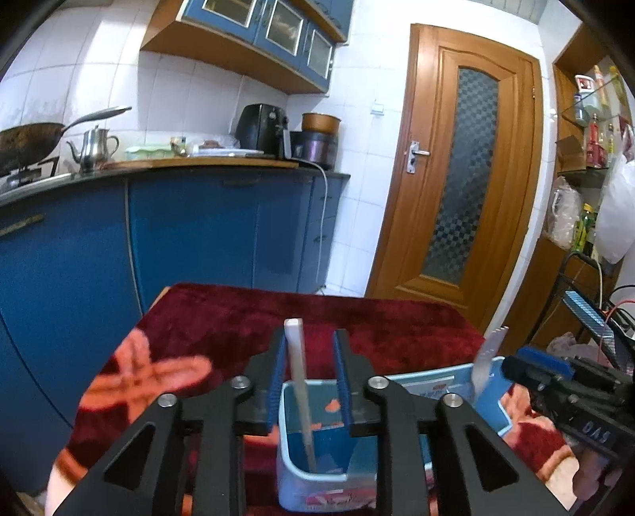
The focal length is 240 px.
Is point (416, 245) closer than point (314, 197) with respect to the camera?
No

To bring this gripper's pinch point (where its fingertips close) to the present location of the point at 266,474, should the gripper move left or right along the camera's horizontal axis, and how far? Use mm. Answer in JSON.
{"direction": "left", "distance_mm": 36}

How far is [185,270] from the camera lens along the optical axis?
63.0cm

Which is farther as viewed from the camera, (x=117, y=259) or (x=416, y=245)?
(x=416, y=245)

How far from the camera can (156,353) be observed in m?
0.23

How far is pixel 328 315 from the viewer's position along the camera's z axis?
37.4cm

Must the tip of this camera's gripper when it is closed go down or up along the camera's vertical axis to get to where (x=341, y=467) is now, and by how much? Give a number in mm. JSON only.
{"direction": "down", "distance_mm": 136}

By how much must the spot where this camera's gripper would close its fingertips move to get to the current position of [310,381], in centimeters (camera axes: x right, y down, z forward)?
(-0.1, 2.8, 0.0)

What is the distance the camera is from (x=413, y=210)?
4.005 ft

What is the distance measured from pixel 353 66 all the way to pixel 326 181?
86.6cm

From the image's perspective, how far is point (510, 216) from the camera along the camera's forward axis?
1005 millimetres

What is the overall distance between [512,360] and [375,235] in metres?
1.39

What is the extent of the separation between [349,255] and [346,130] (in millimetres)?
803

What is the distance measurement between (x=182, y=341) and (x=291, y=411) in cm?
19.6

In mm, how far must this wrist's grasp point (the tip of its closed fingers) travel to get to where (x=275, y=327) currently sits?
207

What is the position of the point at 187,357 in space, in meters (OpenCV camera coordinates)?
(-0.142, 0.099, 0.243)

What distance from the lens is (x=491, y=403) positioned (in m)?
0.15

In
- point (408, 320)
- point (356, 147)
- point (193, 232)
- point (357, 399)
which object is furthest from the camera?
point (356, 147)

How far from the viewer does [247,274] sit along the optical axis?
0.90m

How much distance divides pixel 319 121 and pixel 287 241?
0.71 meters

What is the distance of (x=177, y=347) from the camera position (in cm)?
25.3

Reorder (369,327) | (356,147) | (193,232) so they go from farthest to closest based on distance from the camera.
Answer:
(356,147) > (193,232) > (369,327)

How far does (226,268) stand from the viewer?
785 millimetres

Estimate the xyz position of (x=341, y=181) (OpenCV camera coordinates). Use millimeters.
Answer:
(177, -540, 1402)

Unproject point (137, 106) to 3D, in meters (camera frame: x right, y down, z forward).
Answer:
(-0.704, -0.666, 0.629)

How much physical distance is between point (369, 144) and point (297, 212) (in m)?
0.67
